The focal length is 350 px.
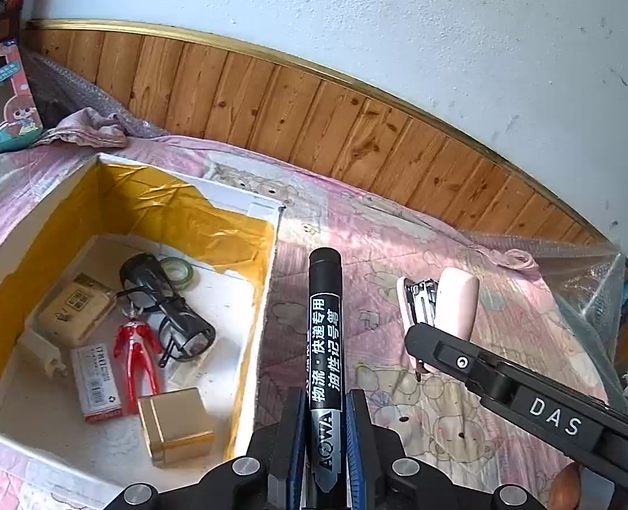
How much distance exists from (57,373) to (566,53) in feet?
3.222

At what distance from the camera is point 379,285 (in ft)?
1.766

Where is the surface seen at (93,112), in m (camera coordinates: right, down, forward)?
(-0.433, -0.300, 0.565)

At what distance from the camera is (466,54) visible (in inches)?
22.31

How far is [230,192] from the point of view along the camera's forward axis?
368 mm

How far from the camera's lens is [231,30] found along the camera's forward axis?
21.84 inches

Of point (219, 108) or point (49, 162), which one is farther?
point (219, 108)

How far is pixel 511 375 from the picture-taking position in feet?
0.352

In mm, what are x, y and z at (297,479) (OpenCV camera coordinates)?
(-5, 55, 74)

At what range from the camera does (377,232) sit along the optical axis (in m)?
0.668

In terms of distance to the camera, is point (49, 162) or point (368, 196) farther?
point (368, 196)

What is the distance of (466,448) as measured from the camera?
35.0 centimetres

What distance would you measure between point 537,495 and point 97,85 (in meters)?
1.053

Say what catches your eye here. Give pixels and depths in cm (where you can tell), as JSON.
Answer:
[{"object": "pink stapler", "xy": [440, 308], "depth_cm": 17.9}, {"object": "gold tin", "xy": [176, 426], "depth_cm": 22.5}, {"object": "cardboard box", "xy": [241, 331]}, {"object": "black marker", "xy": [323, 377], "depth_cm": 11.5}, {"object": "red figurine", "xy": [135, 354], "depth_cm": 29.4}, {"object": "tape roll", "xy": [178, 268], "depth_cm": 40.7}]

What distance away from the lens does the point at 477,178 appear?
2.374 feet

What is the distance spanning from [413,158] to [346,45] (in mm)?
275

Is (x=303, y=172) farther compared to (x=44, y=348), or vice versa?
(x=303, y=172)

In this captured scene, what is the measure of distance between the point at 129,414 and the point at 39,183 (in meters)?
0.423
